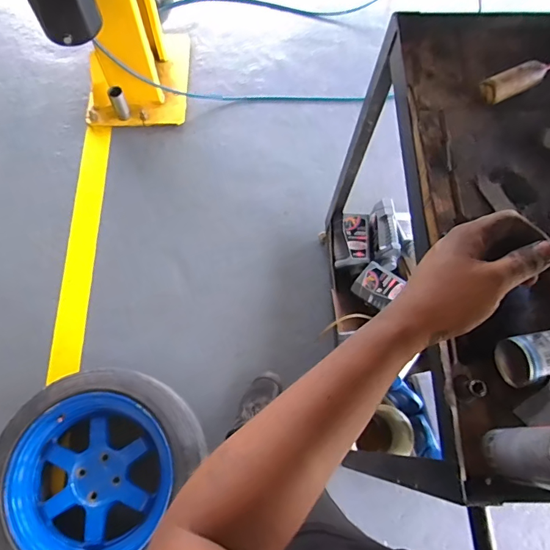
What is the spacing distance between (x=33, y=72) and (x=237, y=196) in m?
1.01

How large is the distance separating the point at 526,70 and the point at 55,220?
4.726 feet

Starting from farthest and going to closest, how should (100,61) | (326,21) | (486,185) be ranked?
(326,21) > (100,61) > (486,185)

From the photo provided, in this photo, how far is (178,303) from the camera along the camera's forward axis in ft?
4.65

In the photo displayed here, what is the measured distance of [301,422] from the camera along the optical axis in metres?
0.31

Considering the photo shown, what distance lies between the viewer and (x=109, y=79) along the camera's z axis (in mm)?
1526

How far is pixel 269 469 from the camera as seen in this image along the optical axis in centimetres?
29.9

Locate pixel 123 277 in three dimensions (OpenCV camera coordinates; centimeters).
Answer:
(-53.0, 1.2, 143.7)

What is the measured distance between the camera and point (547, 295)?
63.4 cm

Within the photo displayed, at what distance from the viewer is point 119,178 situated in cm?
158.9

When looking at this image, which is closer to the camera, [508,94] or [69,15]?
[508,94]

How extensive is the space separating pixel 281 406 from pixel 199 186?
1.37 meters

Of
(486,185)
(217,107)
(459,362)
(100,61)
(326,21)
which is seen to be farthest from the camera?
(326,21)

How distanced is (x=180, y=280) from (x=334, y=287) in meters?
0.52

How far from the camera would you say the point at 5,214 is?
4.828ft

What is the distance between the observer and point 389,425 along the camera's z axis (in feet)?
4.03

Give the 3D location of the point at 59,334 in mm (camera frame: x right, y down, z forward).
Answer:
(-727, 202, 1369)

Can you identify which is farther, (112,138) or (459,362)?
(112,138)

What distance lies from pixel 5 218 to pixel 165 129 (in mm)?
680

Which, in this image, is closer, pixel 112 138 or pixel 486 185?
pixel 486 185

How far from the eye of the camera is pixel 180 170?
1.63 meters

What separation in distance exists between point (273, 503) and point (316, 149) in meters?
1.52

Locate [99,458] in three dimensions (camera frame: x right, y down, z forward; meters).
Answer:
(-0.480, 0.502, 1.106)
